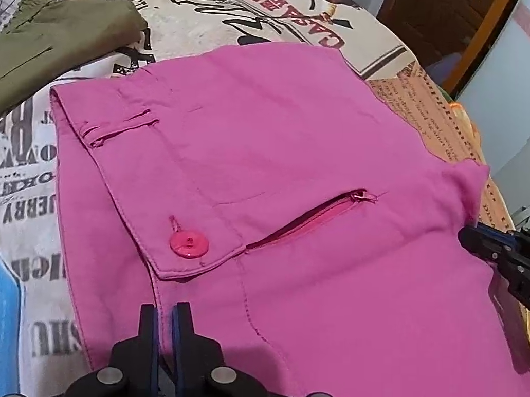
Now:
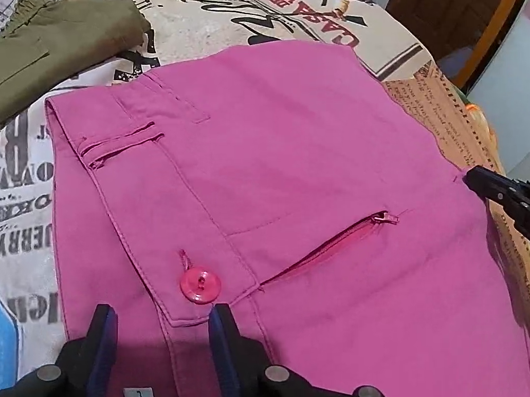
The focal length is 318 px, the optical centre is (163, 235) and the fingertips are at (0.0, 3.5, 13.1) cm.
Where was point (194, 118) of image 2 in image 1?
[186, 107]
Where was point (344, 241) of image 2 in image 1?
[326, 214]
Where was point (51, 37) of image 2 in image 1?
[53, 33]
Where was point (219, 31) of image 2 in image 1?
[211, 31]
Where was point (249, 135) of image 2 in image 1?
[237, 123]
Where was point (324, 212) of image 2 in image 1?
[305, 187]
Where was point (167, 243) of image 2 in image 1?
[159, 210]
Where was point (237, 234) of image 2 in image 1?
[224, 204]
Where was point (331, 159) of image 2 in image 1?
[313, 144]
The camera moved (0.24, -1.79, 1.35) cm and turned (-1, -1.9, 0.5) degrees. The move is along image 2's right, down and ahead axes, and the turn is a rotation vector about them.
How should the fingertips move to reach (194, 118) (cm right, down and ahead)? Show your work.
Match in image 1: (186, 107)
Lens distortion: too large to triangulate
Depth by eye ≈ 19.0 cm
Right of the camera ≈ 2.0 cm
Down from the camera ≈ -7.4 cm
From the fingertips = (right, down, depth) - fingertips = (2.0, -7.4, 19.0) - (0.0, 3.5, 13.1) = (2.0, -10.9, 5.9) cm
Between the fingers? no
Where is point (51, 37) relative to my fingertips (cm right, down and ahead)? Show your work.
Match in image 1: (53, 33)
Lens distortion: too large to triangulate
Depth by eye ≈ 22.1 cm
Right of the camera ≈ -9.5 cm
Down from the camera ≈ -17.0 cm
From the fingertips = (right, down, depth) - fingertips = (-9.5, -17.0, 22.1) - (0.0, 3.5, 13.1) = (-9.5, -20.5, 9.0) cm
Between the fingers? no
